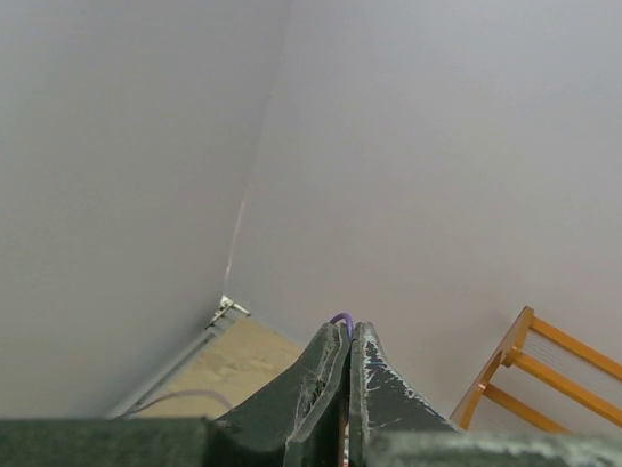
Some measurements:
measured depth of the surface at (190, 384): 75.4 centimeters
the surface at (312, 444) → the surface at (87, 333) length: 60.4 centimeters
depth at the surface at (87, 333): 60.2 centimeters
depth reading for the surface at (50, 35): 38.8 centimeters
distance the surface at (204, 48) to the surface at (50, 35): 18.4 centimeters
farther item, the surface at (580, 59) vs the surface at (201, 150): the surface at (201, 150)
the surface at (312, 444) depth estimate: 6.2 centimeters
